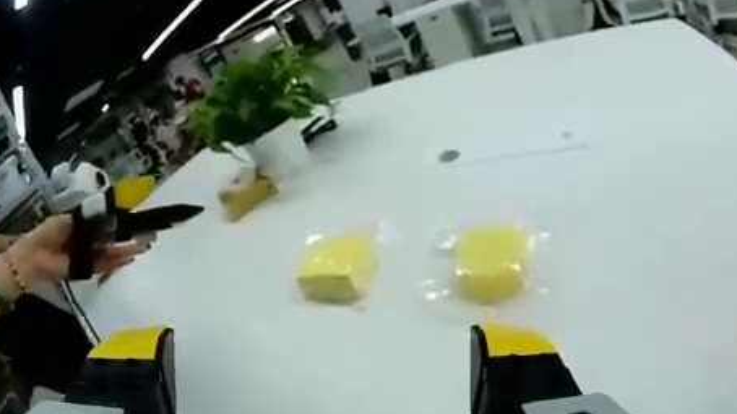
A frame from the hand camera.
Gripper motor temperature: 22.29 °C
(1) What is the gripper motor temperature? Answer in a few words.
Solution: 22.29 °C
(2) Estimate the true distance between the small gold box at pixel x=245, y=190 and the squarer block at pixel x=340, y=265. Use m. Number only.
Solution: 0.440
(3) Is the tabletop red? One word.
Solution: No
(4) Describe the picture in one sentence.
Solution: Two yellow blocks in clear wrapping sit on a white table in an office, with a potted plant behind them and a person's hand at the left.
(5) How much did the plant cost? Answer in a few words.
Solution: Can't tell from the photo.
